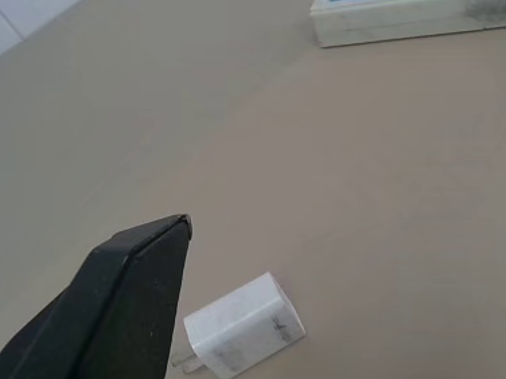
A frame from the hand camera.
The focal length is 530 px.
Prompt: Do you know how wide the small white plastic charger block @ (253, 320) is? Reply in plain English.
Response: Around 1.8 in, I'd say.

